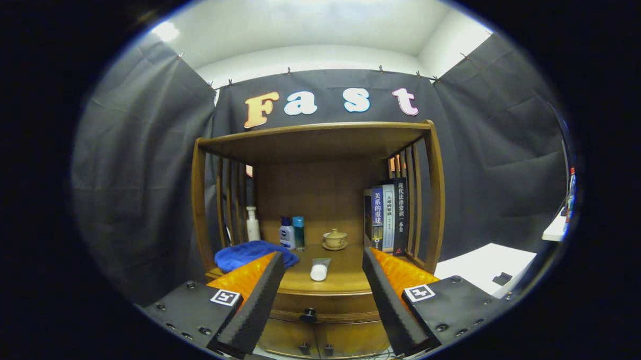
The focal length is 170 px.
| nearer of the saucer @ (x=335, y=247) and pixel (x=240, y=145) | pixel (x=240, y=145) |
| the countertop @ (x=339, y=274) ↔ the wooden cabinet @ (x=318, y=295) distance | 111 millimeters |
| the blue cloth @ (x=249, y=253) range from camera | 405 millimeters |
